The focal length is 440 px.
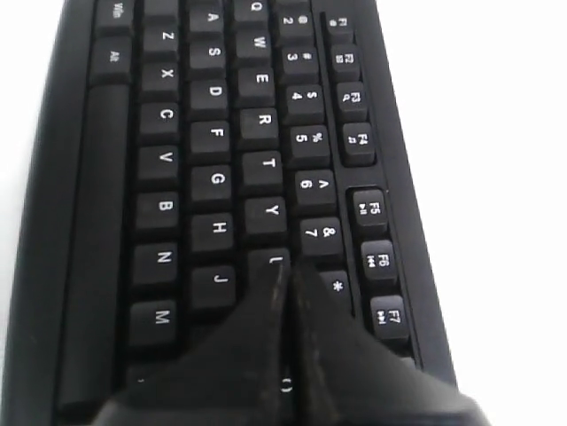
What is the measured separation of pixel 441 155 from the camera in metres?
0.195

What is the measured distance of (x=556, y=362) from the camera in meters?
0.166

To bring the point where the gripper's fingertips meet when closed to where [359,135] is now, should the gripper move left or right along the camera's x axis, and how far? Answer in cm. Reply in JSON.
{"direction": "right", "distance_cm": 2.8}

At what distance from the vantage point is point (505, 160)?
0.196m

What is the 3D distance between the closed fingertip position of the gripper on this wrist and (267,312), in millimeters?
35

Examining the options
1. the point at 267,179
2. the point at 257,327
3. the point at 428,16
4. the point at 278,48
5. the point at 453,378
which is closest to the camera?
the point at 257,327

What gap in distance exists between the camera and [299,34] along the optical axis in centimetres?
18.5

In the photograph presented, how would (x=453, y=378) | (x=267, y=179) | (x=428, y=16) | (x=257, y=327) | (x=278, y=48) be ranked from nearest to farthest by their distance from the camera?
(x=257, y=327)
(x=453, y=378)
(x=267, y=179)
(x=278, y=48)
(x=428, y=16)

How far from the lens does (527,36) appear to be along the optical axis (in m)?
0.224

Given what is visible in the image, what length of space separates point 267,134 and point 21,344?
10.8cm

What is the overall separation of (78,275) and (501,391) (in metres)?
0.155

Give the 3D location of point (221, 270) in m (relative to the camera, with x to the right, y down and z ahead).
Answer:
(-0.021, 0.025, 0.146)

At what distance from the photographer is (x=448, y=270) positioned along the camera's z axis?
0.176 metres

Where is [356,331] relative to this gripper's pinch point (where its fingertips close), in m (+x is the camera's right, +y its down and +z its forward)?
(0.012, -0.009, -0.039)

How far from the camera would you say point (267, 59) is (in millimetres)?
181

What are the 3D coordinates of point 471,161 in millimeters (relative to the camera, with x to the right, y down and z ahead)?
(84, -15, 195)

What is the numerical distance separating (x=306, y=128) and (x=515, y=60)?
0.123 metres

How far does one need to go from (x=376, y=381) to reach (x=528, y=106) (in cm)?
19.1

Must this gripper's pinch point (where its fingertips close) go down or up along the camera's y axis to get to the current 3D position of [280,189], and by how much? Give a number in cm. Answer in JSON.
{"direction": "up", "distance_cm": 3.6}

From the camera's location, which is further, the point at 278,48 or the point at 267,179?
the point at 278,48

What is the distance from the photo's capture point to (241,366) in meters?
0.066

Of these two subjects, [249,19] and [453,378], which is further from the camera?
[249,19]

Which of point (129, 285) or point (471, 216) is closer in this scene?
point (129, 285)

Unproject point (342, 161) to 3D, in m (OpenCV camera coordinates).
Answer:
(0.023, -0.013, 0.167)

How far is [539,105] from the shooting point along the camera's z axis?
0.209 metres

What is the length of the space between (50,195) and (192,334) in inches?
2.87

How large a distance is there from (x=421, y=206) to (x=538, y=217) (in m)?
0.050
